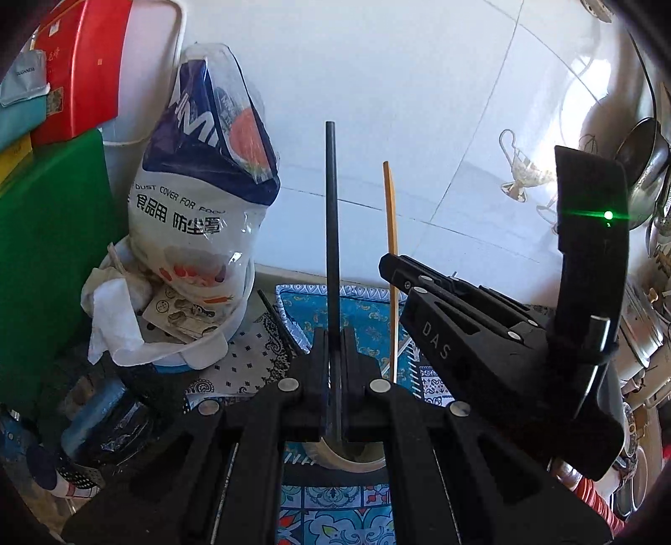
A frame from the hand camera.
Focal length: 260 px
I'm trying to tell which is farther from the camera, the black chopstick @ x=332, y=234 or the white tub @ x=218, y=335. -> The white tub
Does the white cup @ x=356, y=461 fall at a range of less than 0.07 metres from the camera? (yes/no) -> No
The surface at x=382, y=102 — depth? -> 0.213 metres
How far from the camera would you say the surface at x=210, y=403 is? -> 0.066 metres
